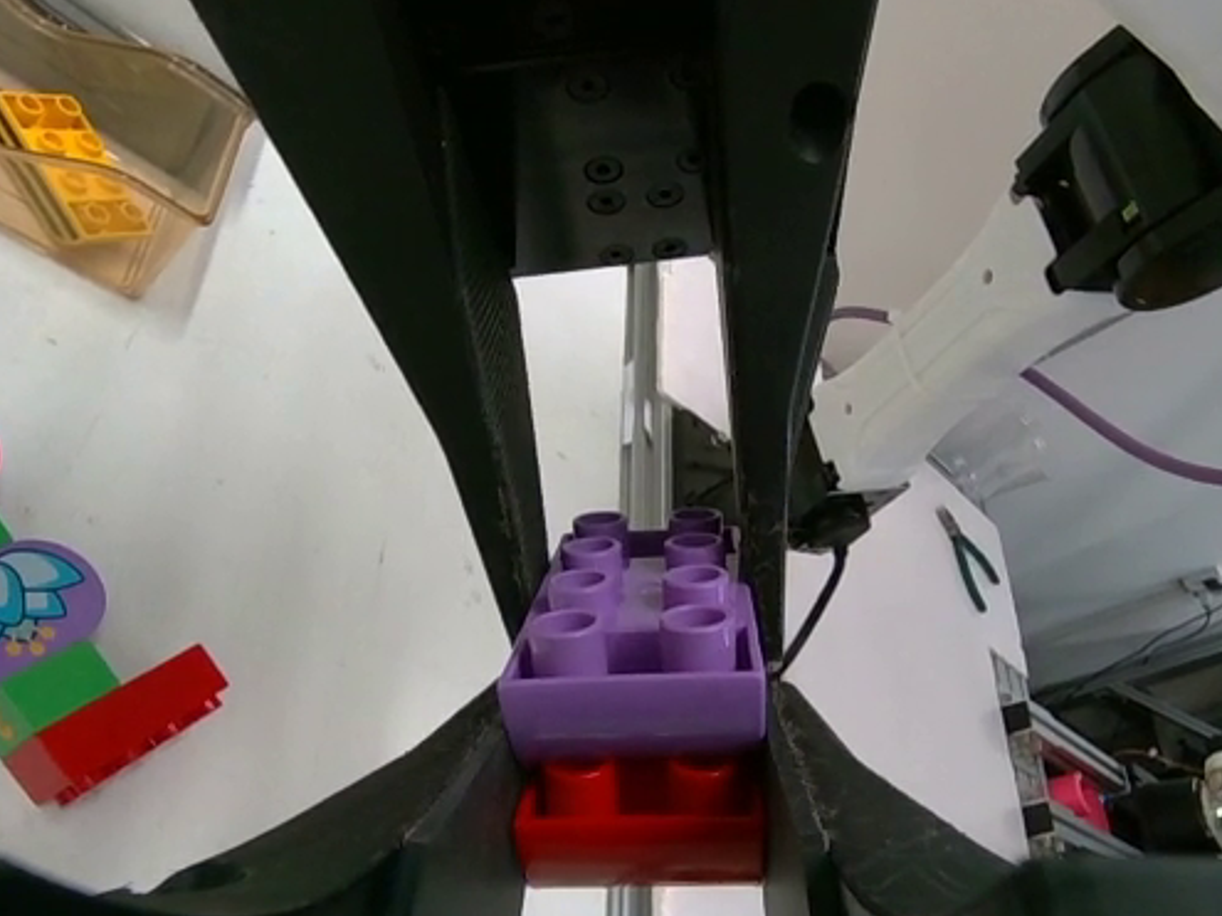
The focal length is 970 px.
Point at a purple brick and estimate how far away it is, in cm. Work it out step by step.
Location: (635, 657)
Edge pixels: (519, 640), (756, 628)
Apparent size = √((756 − 519)² + (640 − 628)²) = 237 px
Physical size ≈ 3.3 cm
Depth = focal length × physical size ÷ apparent size = 970 × 3.3 ÷ 237 = 13.5 cm
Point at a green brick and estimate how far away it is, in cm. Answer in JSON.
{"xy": [75, 675], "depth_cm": 31.6}
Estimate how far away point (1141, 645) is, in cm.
278.2
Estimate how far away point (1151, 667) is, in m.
2.91
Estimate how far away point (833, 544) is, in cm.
61.6
